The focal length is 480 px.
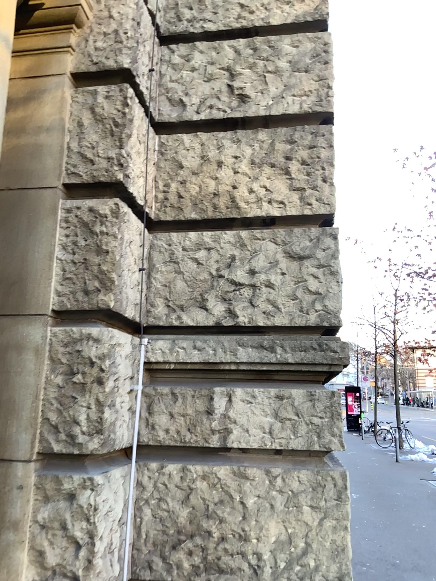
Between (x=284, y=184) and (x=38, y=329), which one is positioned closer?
(x=38, y=329)

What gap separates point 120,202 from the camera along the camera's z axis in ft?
6.26

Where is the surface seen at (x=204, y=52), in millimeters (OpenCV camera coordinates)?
(-65, -1189, 2471)

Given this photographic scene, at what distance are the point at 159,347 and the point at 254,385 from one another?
44cm

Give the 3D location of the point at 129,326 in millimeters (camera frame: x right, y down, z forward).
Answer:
(-359, 175, 1978)

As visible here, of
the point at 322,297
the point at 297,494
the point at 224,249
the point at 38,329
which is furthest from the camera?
the point at 224,249

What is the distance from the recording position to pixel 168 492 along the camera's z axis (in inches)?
77.7

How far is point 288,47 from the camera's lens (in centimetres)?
240

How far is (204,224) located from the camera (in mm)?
2283

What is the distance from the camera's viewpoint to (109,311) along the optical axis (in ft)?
6.29

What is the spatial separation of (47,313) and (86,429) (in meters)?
0.45

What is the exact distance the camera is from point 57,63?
2051mm

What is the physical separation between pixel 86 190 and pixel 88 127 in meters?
0.28

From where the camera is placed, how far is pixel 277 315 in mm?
2090

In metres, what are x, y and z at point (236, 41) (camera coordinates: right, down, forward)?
(0.10, -1.25, 2.48)

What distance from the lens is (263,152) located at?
7.45ft

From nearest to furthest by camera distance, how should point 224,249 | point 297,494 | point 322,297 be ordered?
point 297,494 → point 322,297 → point 224,249

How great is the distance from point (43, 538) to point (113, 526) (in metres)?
0.24

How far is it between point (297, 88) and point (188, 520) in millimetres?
1993

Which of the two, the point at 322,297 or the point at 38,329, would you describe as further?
the point at 322,297

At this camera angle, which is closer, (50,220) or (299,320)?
(50,220)

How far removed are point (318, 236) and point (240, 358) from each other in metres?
0.65

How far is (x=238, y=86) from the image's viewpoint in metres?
2.39
